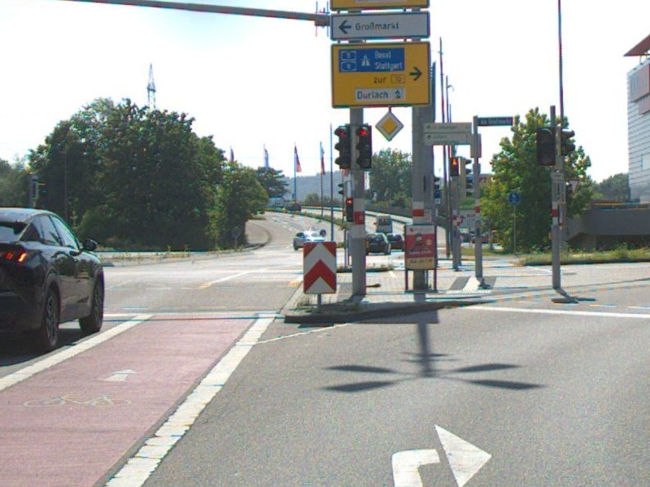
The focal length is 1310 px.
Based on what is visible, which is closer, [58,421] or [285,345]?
[58,421]

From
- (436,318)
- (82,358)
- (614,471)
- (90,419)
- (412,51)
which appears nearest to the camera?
(614,471)

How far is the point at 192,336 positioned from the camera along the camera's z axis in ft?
59.5

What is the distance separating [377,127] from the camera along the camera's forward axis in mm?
25573

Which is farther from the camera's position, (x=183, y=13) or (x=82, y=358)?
(x=183, y=13)

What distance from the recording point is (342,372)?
13827 mm

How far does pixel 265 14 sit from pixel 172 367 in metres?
12.7

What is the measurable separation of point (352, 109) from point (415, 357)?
37.0 ft

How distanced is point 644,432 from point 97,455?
4.01 meters

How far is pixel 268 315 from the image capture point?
858 inches

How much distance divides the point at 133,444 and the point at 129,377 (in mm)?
4061

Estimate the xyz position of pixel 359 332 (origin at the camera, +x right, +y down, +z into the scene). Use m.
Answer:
(0.48, 1.18, 18.36)

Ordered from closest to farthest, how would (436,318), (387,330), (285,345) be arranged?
(285,345) < (387,330) < (436,318)

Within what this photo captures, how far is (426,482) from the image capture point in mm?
8099

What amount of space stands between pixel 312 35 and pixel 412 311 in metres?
6.76

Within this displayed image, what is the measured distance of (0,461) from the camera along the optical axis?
899 cm

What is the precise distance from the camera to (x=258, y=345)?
54.7ft

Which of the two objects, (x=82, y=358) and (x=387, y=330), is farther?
(x=387, y=330)

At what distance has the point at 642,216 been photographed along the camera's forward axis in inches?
2612

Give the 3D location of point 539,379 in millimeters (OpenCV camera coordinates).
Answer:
(2157, 1300, 13071)

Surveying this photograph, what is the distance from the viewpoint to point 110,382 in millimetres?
13097

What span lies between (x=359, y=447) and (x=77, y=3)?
60.1 ft

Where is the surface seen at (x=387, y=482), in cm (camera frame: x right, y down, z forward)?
(39, 141, 810)
